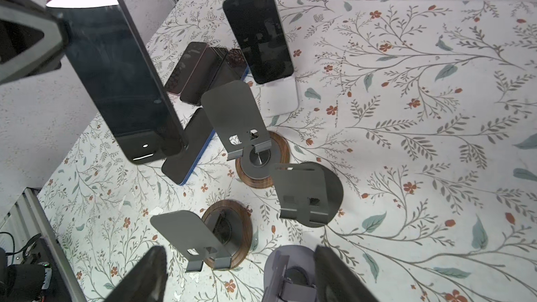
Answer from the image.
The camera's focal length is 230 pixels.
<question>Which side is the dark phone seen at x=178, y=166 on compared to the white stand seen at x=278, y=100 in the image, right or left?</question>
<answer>Left</answer>
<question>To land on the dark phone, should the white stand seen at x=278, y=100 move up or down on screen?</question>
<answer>Down</answer>
